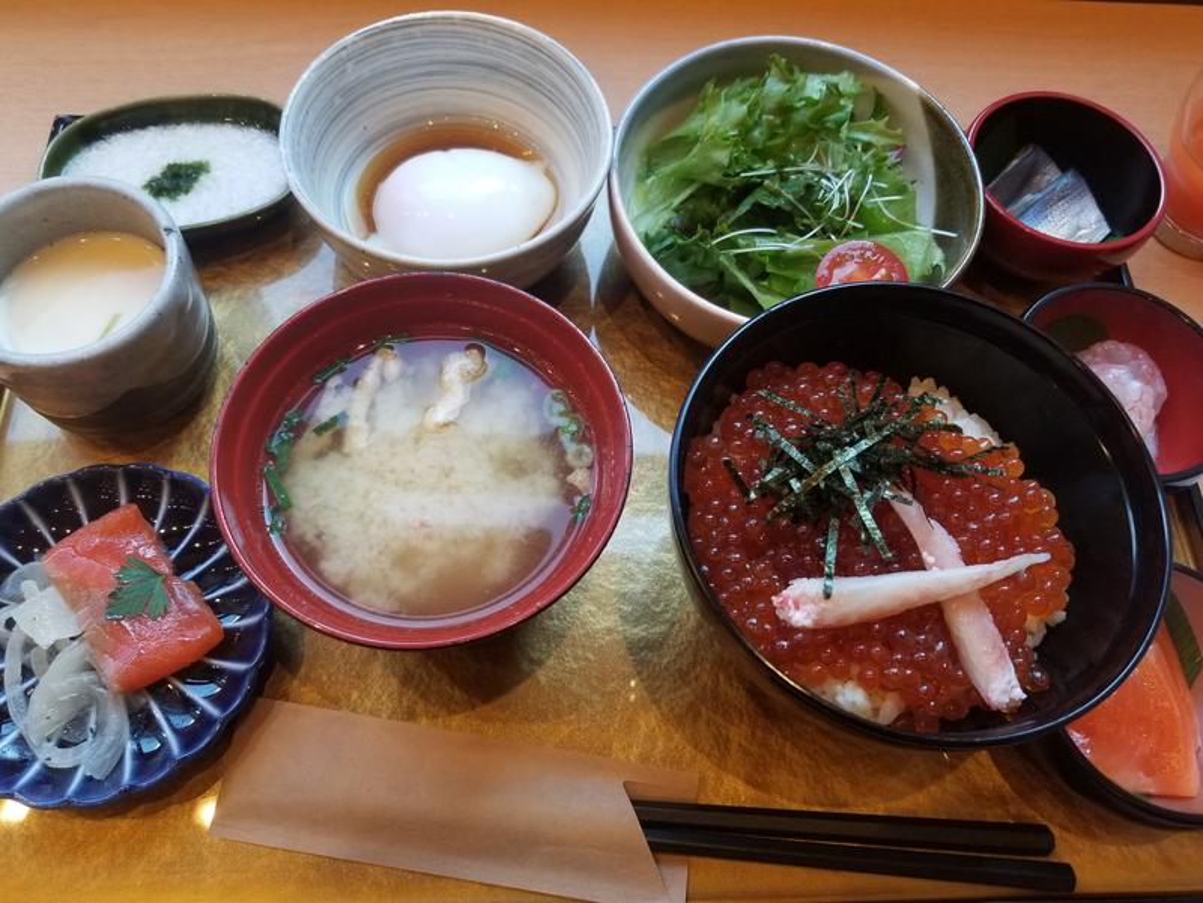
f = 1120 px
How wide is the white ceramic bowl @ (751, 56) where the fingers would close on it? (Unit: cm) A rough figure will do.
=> 12 centimeters
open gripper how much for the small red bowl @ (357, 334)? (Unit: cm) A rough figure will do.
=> 12 centimeters
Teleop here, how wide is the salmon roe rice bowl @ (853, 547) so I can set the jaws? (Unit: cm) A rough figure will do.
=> 11 centimeters
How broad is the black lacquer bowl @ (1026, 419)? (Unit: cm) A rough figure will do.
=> 13 centimeters
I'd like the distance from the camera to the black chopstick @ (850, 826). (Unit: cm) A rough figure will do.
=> 30 centimeters
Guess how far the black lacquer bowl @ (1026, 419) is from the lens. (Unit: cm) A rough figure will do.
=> 32 centimeters
